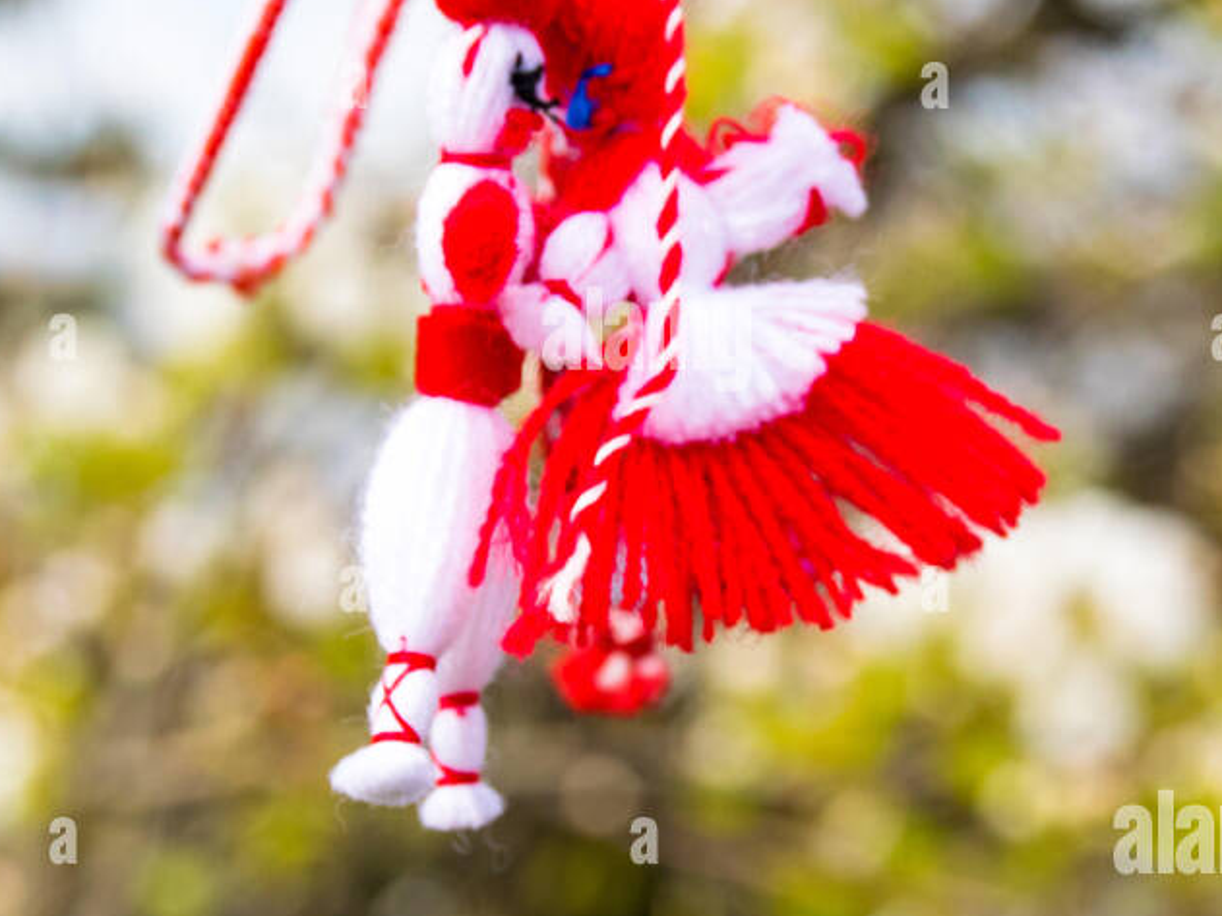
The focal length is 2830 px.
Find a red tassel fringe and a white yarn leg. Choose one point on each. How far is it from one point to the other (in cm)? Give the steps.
Red tassel fringe: pixel (789, 498), depth ≈ 19.6 cm
White yarn leg: pixel (419, 581), depth ≈ 18.8 cm
Offset in the image plane ≈ 2.5 cm
Depth offset = 19.6 − 18.8 = 0.8 cm
Straight-line distance = √(offset in the image plane² + depth offset²) = √(2.5² + 0.8²) = 2.6 cm
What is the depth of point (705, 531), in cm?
19.4
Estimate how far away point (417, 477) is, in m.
0.190
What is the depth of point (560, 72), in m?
0.196
